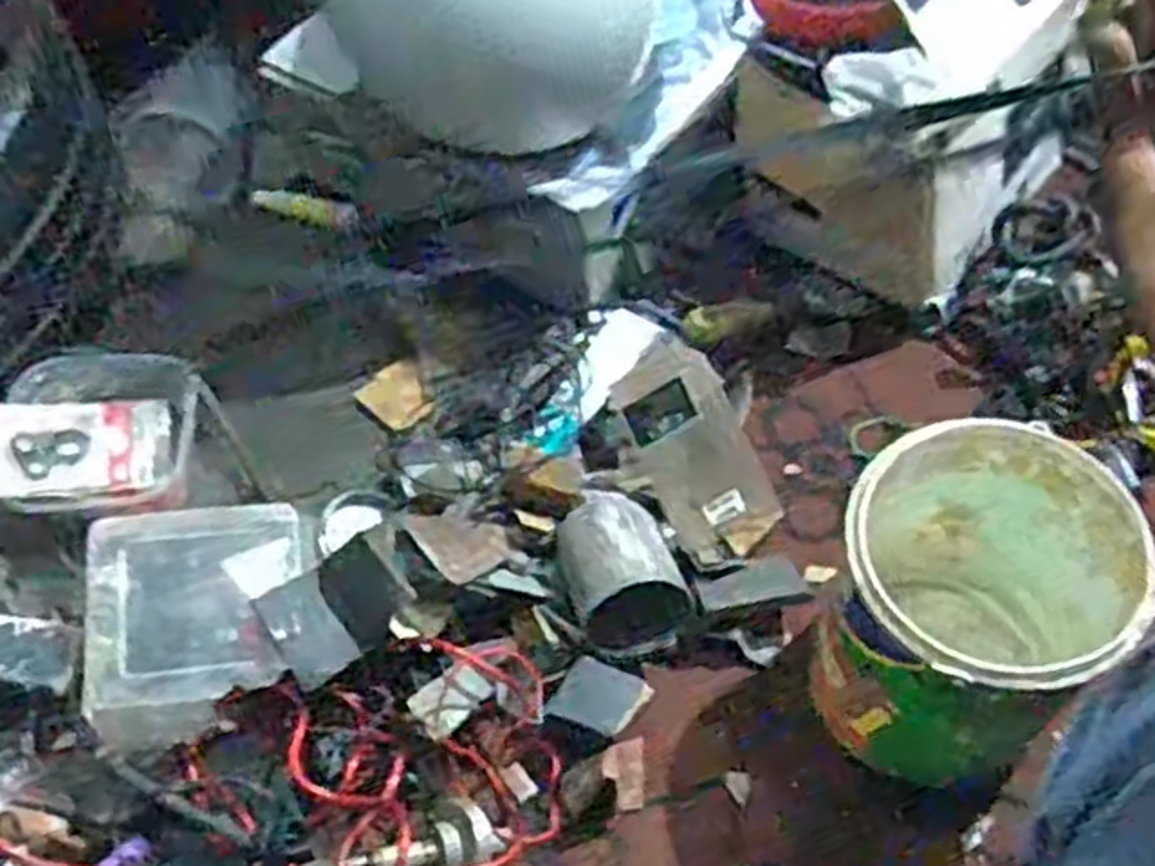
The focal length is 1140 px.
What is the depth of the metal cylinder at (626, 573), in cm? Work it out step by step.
Opposite edges: (585, 494), (660, 643)
Physical size ≈ 12.3 cm
Apparent size = √((660 − 585)² + (643 − 494)²) = 167 px
Depth = focal length × physical size / apparent size = 1140 × 12.3 / 167 = 84.0 cm
